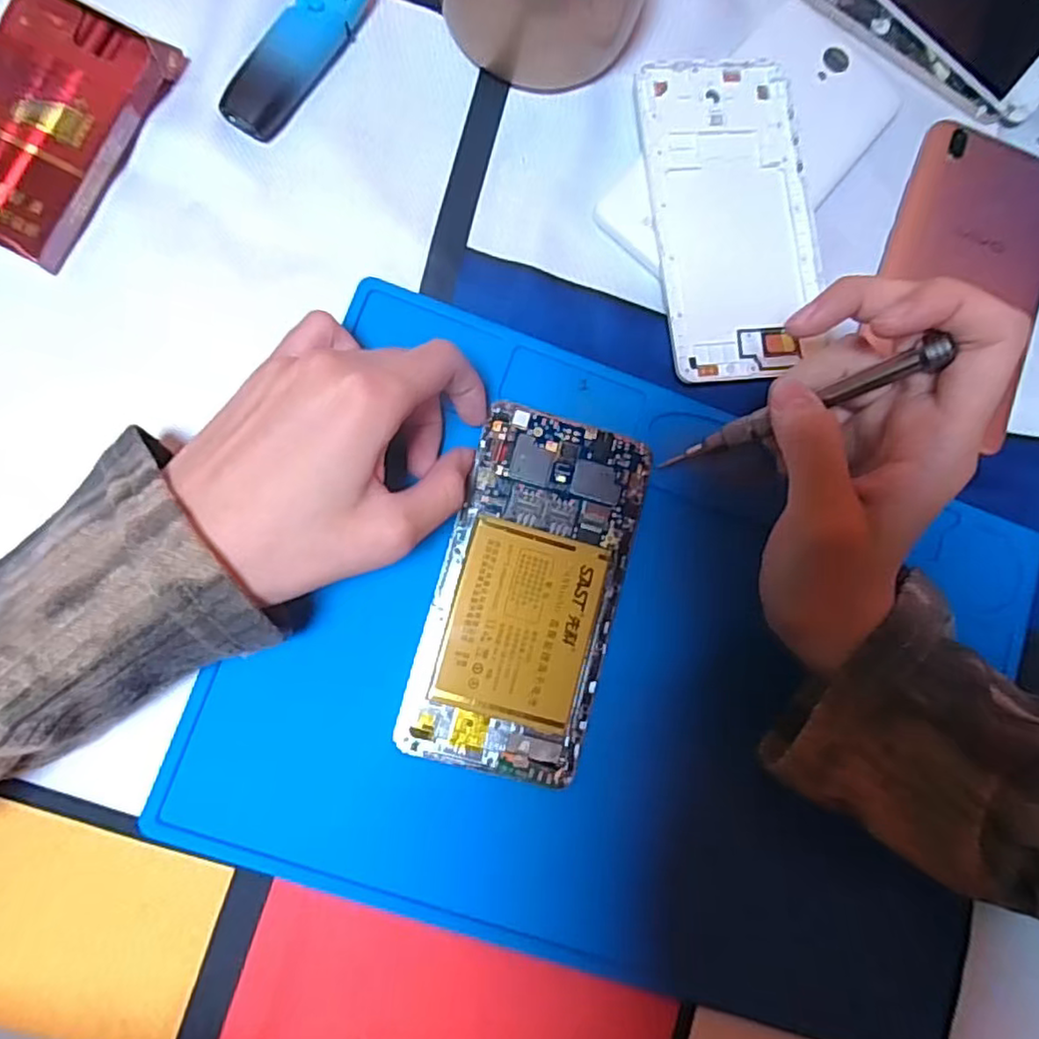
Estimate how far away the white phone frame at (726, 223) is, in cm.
29.0
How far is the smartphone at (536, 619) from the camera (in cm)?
26.0
